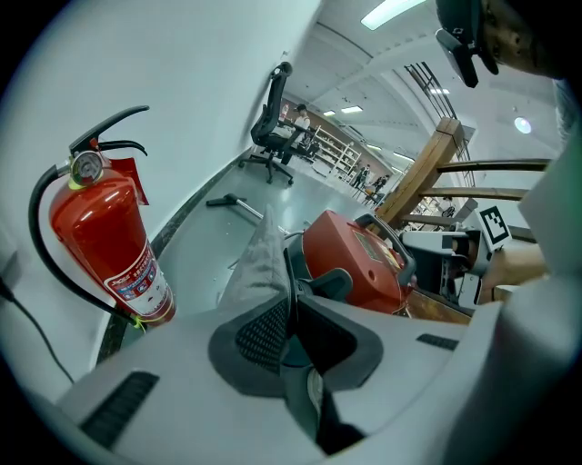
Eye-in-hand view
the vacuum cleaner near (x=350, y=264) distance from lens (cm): 14
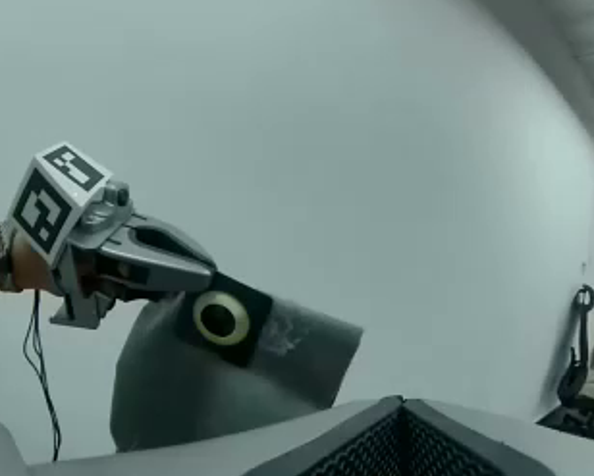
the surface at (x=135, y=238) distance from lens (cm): 31
